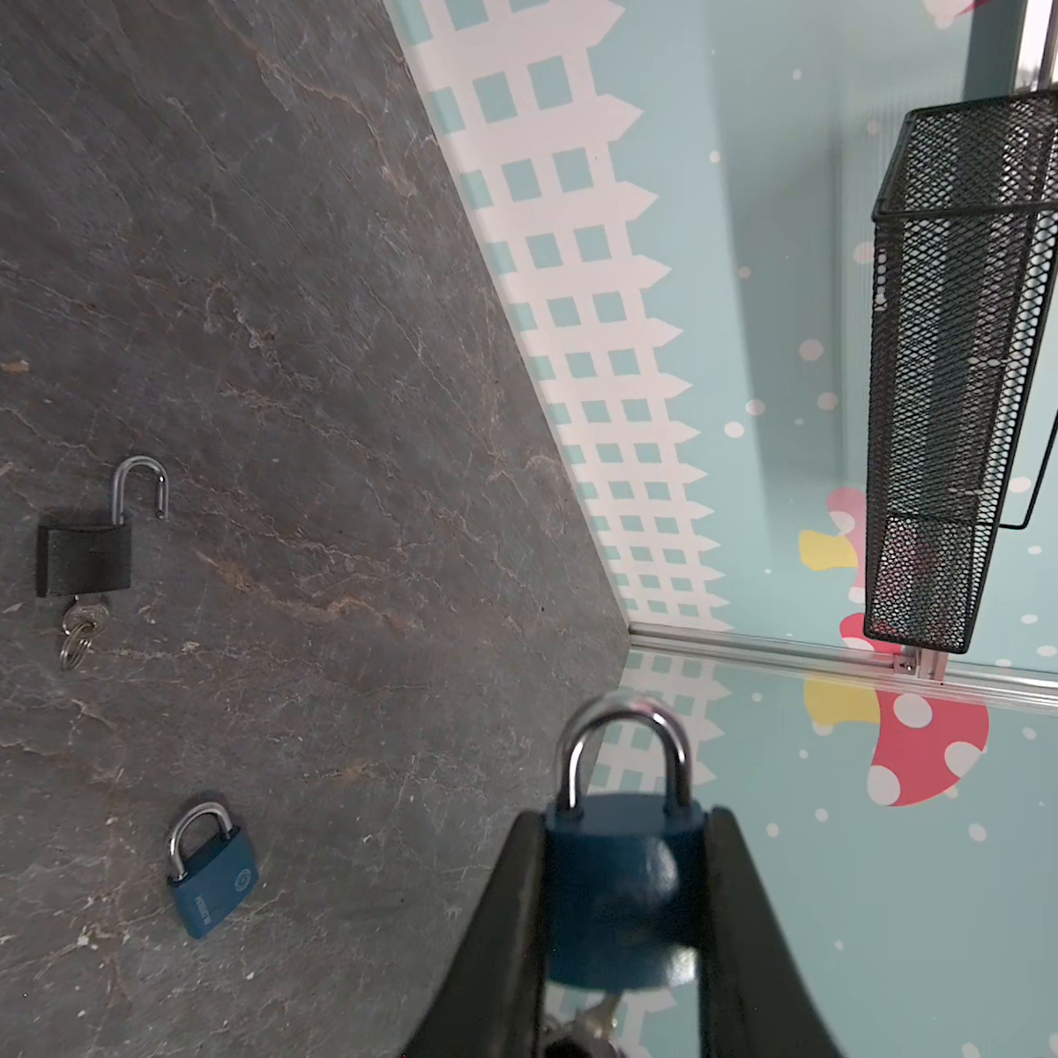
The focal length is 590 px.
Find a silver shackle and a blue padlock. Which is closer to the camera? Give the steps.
Silver shackle: at (607, 711), depth ~ 9.1 cm
Blue padlock: at (212, 883), depth ~ 31.3 cm
Comparison: 9.1 < 31.3
Closer to the camera: silver shackle
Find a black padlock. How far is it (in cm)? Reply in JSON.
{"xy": [84, 556], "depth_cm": 25.7}
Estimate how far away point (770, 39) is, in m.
0.407
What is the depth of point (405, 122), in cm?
43.7
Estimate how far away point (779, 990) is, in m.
0.062
